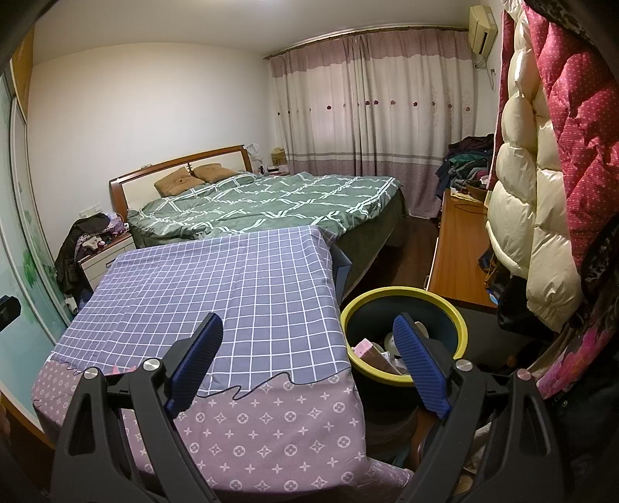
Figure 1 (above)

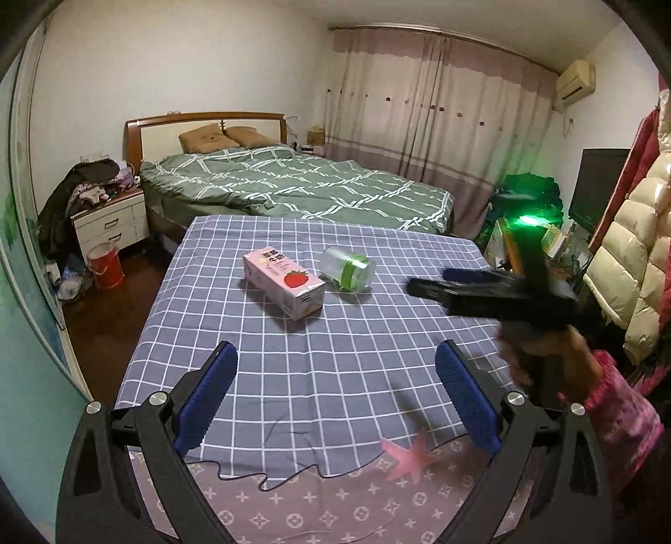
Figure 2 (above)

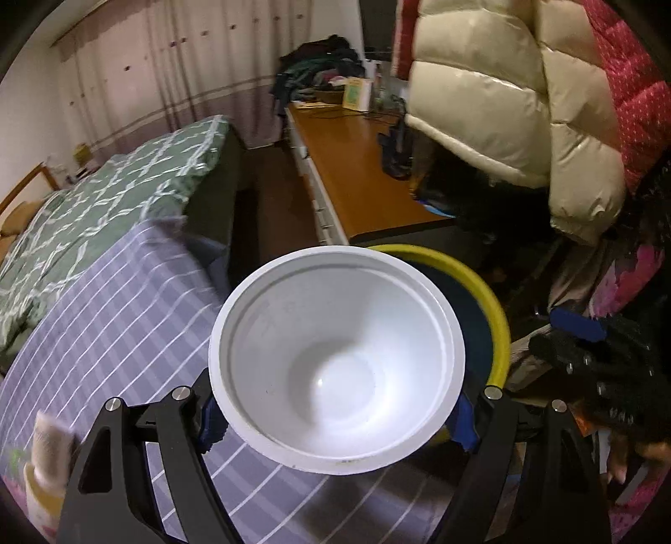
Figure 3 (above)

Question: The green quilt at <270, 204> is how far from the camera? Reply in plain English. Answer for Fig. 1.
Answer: Seen from the camera, the green quilt at <270, 204> lies at a depth of 1.57 meters.

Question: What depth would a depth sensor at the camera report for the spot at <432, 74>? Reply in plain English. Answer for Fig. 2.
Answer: From where the picture was taken, the spot at <432, 74> is about 2.16 meters away.

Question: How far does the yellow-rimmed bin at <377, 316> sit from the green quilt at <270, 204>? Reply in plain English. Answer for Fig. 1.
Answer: The yellow-rimmed bin at <377, 316> lies at a distance from the green quilt at <270, 204> of about 1.25 meters.

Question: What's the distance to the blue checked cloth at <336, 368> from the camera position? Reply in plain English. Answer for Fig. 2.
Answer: Measured from the camera, the blue checked cloth at <336, 368> is 0.26 meters away.

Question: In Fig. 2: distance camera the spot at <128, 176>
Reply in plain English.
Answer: Relative to the camera, the spot at <128, 176> sits at a depth of 1.35 meters.

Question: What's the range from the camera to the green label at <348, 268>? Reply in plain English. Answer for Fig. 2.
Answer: Measured from the camera, the green label at <348, 268> is 0.36 meters away.

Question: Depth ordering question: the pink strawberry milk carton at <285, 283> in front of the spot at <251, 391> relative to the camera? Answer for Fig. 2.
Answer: No

